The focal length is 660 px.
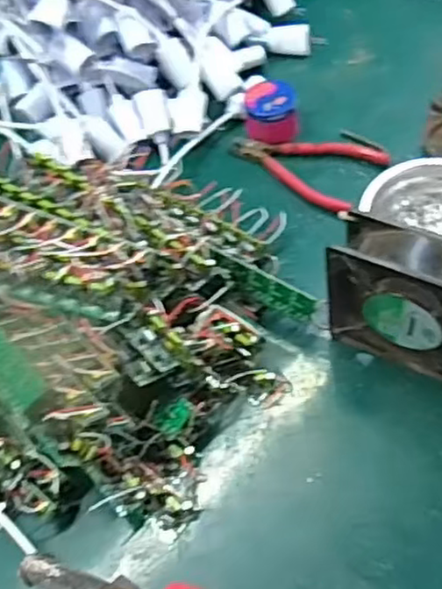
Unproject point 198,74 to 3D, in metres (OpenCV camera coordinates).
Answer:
(-0.021, -0.218, 0.663)

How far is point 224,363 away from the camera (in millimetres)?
525

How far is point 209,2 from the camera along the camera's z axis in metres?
0.696

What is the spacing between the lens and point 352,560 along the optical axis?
17.13 inches

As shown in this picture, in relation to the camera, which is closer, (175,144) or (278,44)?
(175,144)

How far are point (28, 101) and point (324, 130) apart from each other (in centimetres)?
29.7

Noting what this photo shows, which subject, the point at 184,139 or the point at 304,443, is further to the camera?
the point at 184,139

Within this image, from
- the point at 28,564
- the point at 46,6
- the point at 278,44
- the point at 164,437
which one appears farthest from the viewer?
the point at 278,44

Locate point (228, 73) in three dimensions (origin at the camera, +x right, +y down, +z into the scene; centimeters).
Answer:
(0.9, -22.8, 68.2)

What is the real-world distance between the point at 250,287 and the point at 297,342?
61 millimetres

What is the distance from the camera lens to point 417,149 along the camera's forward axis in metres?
0.635

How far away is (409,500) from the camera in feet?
1.479

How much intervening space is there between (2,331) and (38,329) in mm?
27

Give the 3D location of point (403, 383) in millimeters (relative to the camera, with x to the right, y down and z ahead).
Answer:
(142, 69, 501)

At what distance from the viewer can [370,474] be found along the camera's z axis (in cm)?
46.8

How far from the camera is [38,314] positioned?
492mm

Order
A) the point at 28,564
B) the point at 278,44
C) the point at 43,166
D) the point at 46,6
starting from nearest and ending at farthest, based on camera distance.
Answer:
the point at 28,564
the point at 43,166
the point at 46,6
the point at 278,44

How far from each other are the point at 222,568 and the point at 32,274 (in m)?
0.236

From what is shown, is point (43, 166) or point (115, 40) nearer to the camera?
point (43, 166)

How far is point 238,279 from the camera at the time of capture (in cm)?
53.0

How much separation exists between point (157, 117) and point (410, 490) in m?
0.428

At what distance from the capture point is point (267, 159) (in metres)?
0.648

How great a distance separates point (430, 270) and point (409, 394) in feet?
0.388
